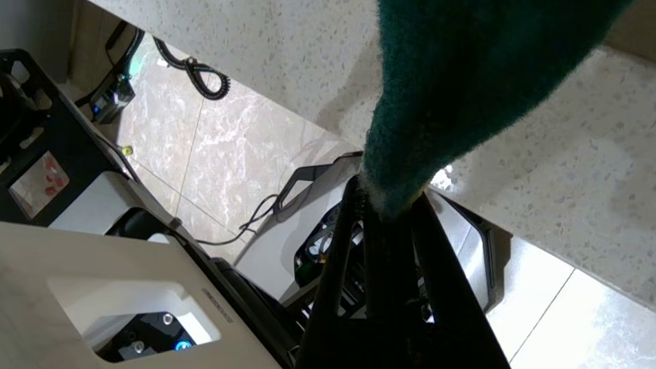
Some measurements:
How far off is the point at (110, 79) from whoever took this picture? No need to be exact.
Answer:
157 centimeters.
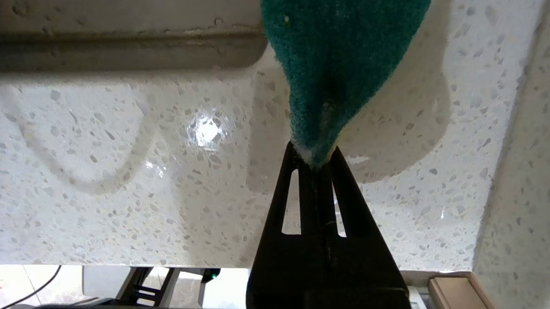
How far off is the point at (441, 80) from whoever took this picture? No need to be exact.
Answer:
12 centimeters.
